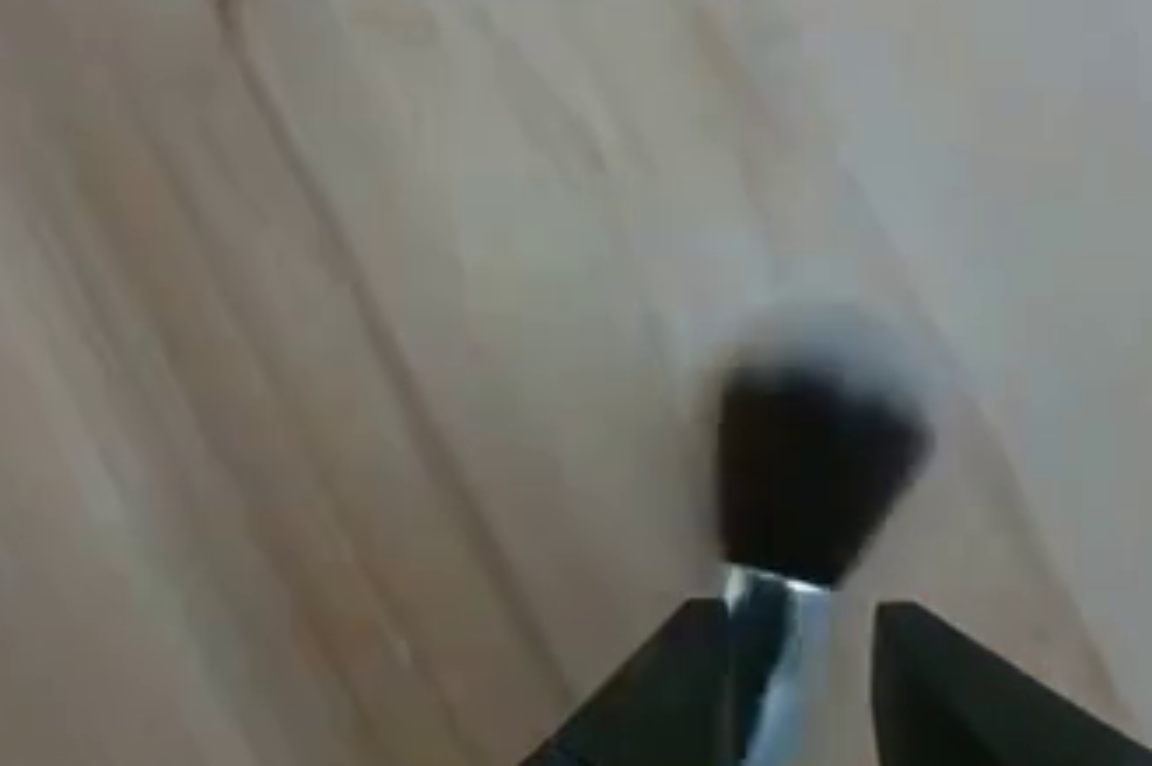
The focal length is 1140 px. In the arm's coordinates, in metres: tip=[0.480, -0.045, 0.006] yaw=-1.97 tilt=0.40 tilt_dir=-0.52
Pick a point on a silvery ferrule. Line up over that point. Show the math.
Silvery ferrule: at (765, 638)
Going straight down, the gripper lands at: (783, 617)
Offset right in the image: about -0.002 m
Offset up in the image: about -0.003 m
Image right, in the arm's axes = (cos(yaw), sin(yaw)) = (cos(-1.97), sin(-1.97)) = (-0.389, -0.921)
Image up, in the arm's axes = (-sin(yaw), cos(yaw)) = (0.921, -0.389)
Move = offset right * image right + offset up * image up = -0.002 * (-0.389, -0.921) + (-0.003) * (0.921, -0.389) = (-0.002, 0.003) m
Target = tip + move = (0.480, -0.045) + (-0.002, 0.003) = (0.478, -0.042) m
Distance to move = sqrt((-0.002)^2 + 0.003^2) = 0.004 m
Lined up before the move (within 0.02 m)? 0.004 < 0.02, so yes
